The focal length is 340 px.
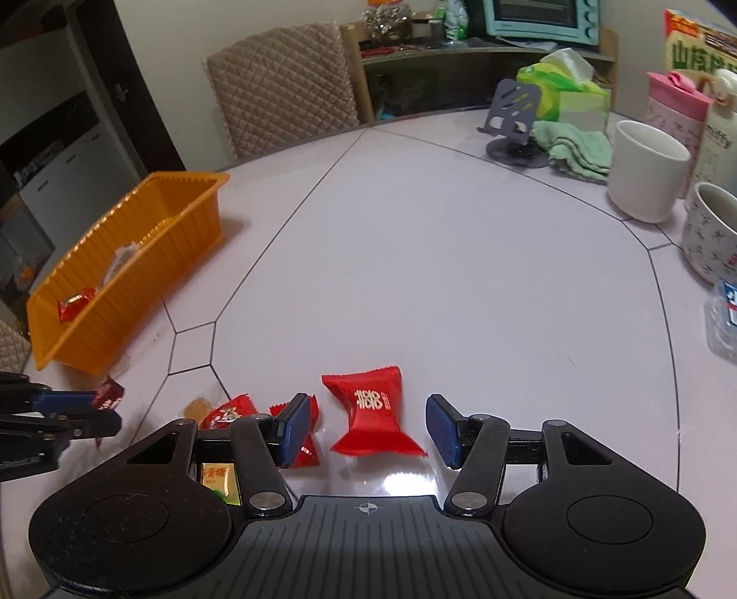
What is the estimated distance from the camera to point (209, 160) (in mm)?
1219

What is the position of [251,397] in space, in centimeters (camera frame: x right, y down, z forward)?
(-8.1, 5.5, 22.7)

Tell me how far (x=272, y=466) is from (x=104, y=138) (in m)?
3.223

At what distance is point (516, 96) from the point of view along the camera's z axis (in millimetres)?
305

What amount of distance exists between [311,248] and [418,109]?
42.43 inches

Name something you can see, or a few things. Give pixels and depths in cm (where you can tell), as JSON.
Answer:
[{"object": "quilted chair", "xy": [281, 88], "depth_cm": 86.0}, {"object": "phone stand", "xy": [514, 125], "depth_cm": 31.7}, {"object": "big red candy", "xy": [371, 415], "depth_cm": 16.9}, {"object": "patterned cup", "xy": [712, 231]}, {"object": "white mug", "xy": [647, 171], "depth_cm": 21.3}, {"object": "green cloth", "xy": [576, 148], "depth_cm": 30.1}]

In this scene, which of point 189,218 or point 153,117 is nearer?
point 189,218

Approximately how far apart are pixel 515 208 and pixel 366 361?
21.0 centimetres

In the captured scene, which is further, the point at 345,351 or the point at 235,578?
the point at 345,351

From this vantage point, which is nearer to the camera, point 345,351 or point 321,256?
point 345,351

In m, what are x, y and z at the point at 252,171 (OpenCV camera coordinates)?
(-0.173, -0.220, 0.465)

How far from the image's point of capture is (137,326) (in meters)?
0.300

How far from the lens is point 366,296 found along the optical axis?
0.865ft

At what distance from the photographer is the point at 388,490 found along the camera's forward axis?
0.569ft

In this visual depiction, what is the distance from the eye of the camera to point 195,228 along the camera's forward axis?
12.39 inches

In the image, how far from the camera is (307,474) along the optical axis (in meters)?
0.187

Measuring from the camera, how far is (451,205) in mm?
317

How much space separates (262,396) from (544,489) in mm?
201
